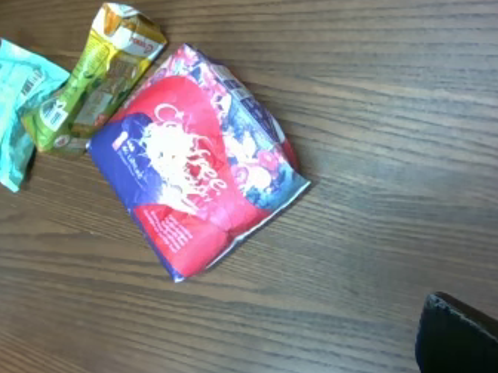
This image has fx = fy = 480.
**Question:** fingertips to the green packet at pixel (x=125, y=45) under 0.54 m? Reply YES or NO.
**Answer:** YES

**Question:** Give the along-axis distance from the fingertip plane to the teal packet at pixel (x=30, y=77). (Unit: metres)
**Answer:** 0.357

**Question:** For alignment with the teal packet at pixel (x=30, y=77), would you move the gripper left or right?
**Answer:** left

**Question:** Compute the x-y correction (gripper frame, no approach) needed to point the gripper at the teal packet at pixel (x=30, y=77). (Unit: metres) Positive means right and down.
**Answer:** -0.144, 0.060

